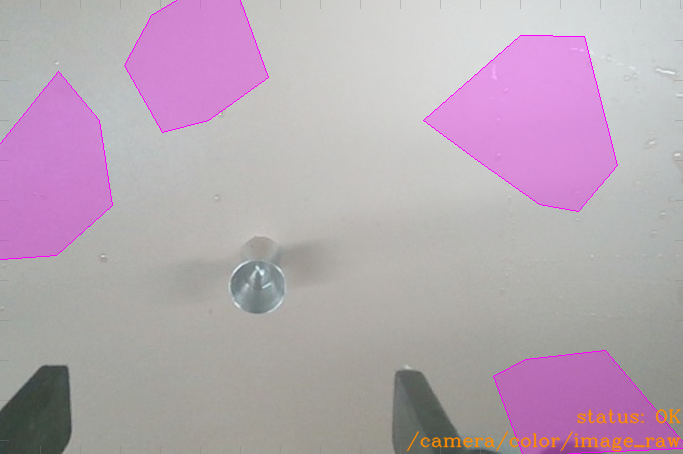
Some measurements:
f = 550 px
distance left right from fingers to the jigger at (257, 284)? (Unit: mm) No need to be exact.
2 mm right
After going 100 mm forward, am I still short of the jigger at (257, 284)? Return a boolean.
true
